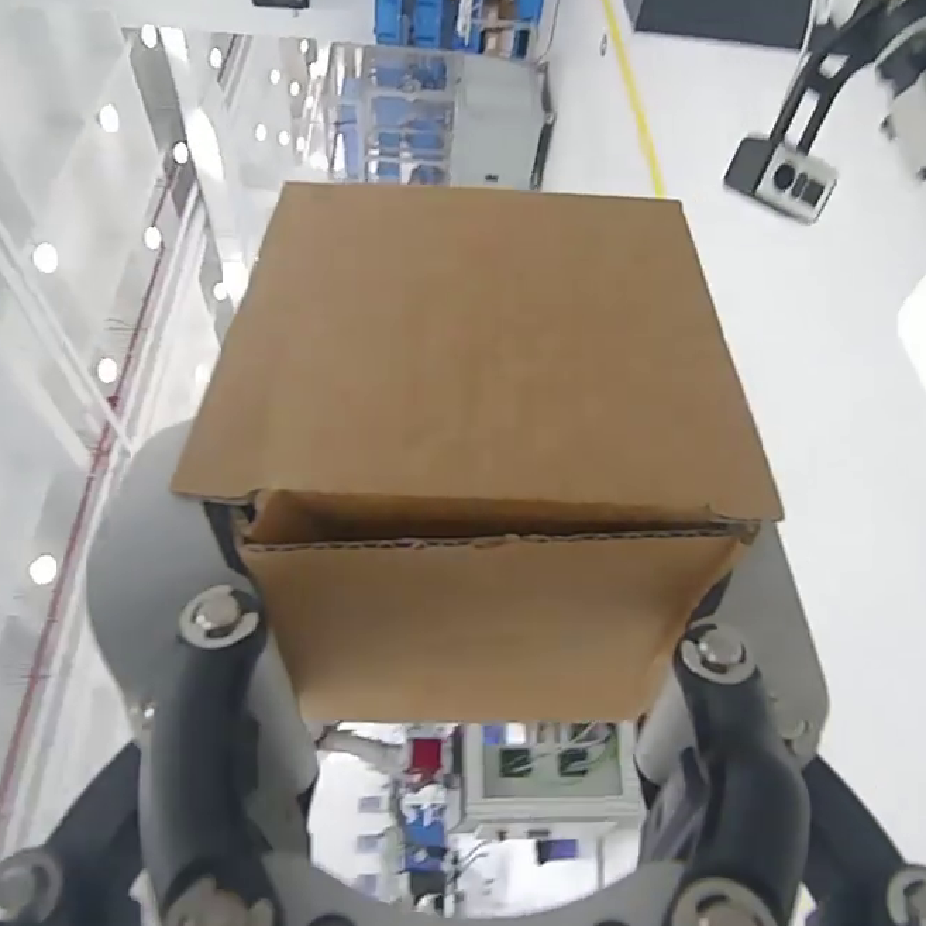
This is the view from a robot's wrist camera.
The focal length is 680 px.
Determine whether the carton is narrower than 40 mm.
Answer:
no
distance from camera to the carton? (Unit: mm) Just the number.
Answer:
105
